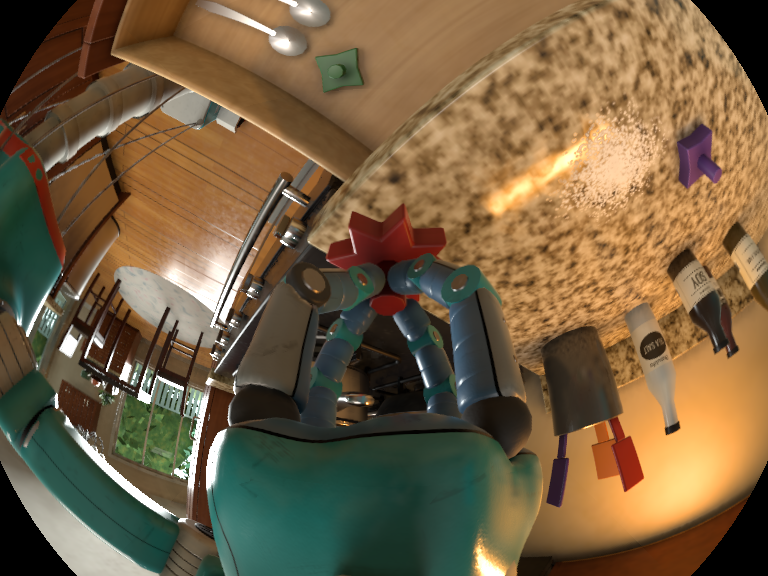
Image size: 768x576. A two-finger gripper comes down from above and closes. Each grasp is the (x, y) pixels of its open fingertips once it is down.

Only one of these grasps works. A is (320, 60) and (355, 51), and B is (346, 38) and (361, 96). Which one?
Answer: B

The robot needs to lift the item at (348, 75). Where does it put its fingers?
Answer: [[314, 69], [364, 62]]

